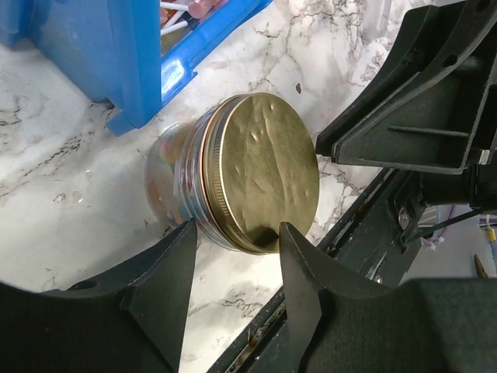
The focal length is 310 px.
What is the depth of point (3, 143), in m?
0.140
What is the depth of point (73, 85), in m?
0.159
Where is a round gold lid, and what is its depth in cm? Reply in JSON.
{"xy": [259, 170], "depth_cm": 14.7}
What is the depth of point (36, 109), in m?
0.148
